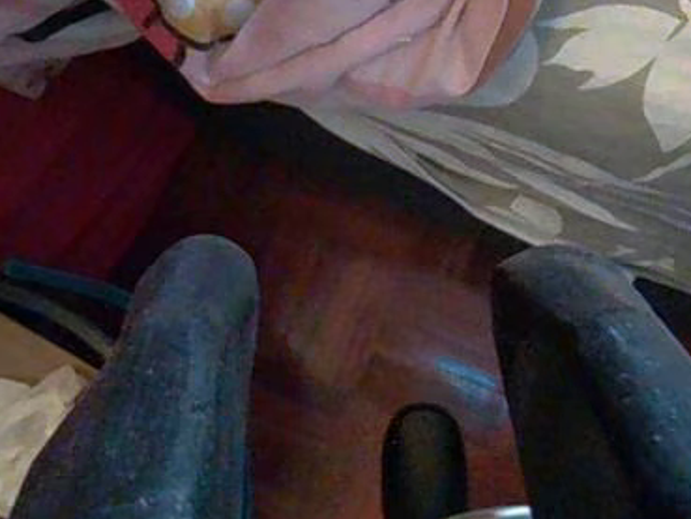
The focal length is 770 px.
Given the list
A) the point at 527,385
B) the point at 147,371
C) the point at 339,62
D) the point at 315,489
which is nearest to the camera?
the point at 147,371

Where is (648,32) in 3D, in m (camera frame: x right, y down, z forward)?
(0.110, -0.083, 0.279)

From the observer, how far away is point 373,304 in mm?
698

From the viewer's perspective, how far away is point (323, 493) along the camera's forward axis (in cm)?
67.9

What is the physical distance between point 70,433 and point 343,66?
22.9 cm

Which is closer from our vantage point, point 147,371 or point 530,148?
point 147,371

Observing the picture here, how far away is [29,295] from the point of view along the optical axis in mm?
432

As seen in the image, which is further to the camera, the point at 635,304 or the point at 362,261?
the point at 362,261

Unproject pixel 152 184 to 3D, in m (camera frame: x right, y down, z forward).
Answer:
(-0.175, -0.068, 0.682)

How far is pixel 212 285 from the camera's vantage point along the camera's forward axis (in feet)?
0.280

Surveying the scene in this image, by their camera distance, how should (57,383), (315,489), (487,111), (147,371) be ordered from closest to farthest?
(147,371) < (487,111) < (57,383) < (315,489)

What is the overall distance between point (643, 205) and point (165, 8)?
233mm

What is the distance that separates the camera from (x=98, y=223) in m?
0.619

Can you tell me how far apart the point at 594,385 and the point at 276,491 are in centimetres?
64.6

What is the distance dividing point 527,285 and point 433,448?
0.590m

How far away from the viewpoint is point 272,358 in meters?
0.697

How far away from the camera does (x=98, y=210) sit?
0.614 m

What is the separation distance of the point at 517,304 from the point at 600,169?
0.875 feet

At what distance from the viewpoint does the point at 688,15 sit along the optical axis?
0.896ft

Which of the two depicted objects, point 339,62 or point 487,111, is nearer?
point 339,62

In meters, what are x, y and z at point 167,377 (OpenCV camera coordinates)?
(-0.016, 0.010, 0.067)

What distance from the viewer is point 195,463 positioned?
0.061m

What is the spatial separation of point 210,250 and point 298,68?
201mm
